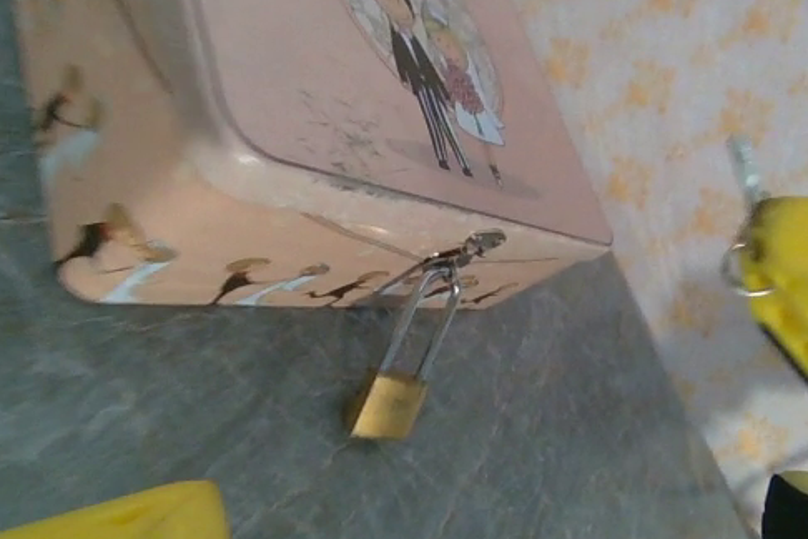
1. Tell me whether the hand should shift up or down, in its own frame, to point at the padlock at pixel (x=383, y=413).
down
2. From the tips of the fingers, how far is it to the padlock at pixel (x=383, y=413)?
0.168 m
